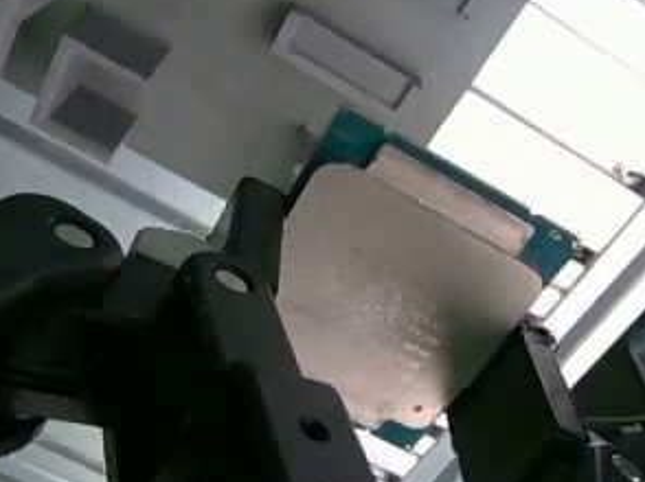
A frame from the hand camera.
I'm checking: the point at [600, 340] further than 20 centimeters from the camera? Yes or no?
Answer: Yes.
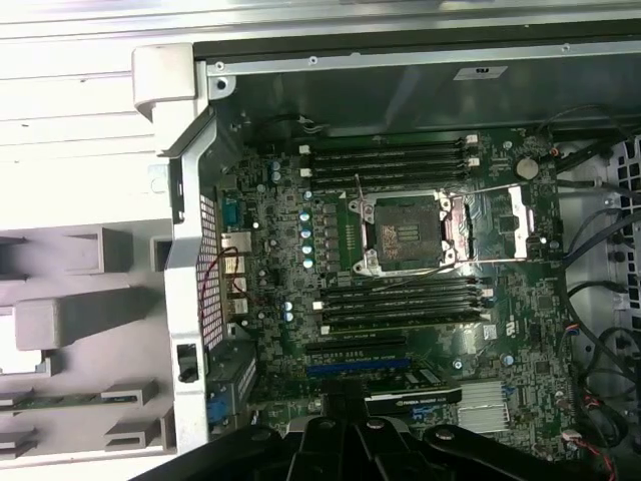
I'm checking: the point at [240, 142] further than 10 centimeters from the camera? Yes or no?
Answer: Yes.
